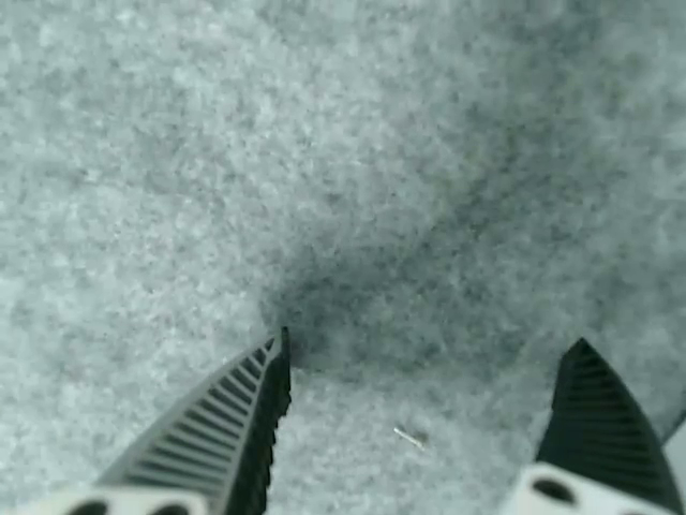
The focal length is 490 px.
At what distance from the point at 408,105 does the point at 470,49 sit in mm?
14

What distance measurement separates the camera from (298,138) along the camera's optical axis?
9.3 cm

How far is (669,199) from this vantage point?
99 mm

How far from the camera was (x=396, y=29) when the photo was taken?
0.283 feet

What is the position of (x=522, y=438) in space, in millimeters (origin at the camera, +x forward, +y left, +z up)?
(119, -46, -45)

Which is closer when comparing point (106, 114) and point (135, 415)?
point (106, 114)

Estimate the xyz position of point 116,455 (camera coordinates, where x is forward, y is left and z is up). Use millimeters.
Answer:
(115, 51, -47)

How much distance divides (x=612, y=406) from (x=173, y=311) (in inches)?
3.35

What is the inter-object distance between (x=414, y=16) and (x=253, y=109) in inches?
1.29

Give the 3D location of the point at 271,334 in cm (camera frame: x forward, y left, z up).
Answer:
(10.6, 1.3, -1.8)

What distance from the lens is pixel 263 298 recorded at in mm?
104

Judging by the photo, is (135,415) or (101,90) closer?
(101,90)

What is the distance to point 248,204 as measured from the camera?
0.097m

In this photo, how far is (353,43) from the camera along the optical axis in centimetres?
8.7

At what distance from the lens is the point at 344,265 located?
0.335 ft

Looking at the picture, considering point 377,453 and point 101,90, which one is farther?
point 377,453

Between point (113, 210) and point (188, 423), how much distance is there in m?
0.044

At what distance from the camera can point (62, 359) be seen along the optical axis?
0.351ft

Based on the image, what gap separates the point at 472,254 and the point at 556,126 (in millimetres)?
29

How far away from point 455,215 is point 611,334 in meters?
0.047

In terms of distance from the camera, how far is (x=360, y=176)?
3.78 inches
